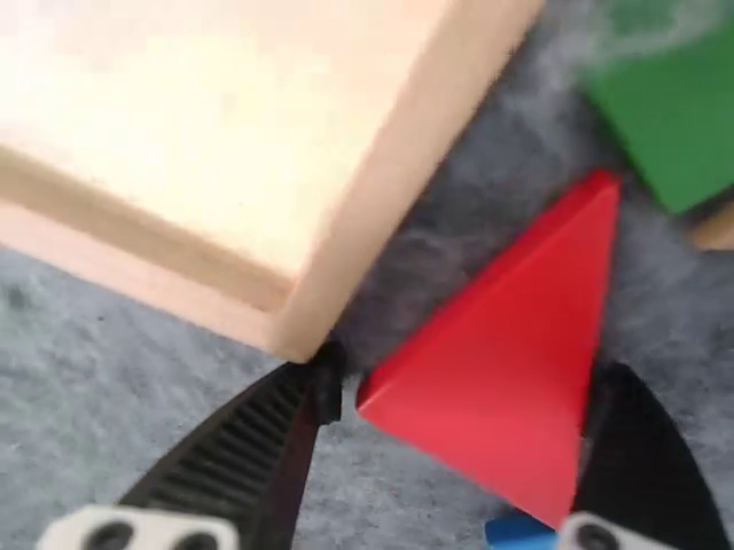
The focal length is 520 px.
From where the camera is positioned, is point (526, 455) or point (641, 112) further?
point (526, 455)

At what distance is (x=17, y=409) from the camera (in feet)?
0.435

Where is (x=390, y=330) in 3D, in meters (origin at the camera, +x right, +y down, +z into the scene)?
(0.006, 0.013, 0.112)

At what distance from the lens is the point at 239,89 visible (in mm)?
83

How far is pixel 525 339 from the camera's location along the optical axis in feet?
0.325

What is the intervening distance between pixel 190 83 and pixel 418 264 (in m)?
0.051

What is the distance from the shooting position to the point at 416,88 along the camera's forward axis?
7.4 cm

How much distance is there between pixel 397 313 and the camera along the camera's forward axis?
0.358 ft

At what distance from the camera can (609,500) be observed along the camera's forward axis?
78 millimetres

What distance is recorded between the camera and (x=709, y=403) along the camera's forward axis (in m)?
0.118

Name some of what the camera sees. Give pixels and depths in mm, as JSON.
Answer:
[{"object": "red triangle", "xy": [505, 367], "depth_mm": 102}]

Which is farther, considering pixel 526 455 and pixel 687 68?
pixel 526 455

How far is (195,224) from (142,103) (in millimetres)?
23

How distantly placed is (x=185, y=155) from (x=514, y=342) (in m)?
0.069

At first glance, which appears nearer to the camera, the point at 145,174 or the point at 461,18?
the point at 461,18

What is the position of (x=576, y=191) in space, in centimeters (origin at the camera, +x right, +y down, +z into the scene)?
(3.7, -1.3, 9.0)

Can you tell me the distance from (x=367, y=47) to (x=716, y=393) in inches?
4.19

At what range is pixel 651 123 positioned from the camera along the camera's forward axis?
0.078 m
